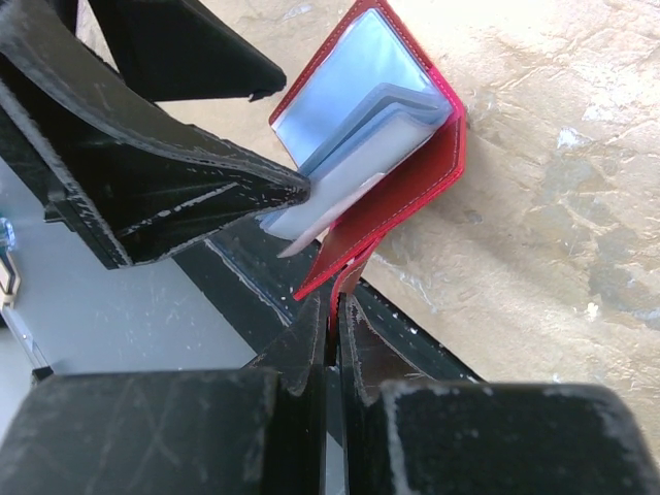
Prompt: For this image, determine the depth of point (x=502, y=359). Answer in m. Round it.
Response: 0.21 m

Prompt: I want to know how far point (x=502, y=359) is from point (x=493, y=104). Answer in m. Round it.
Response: 0.13 m

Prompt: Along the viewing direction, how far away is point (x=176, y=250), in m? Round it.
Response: 0.17 m

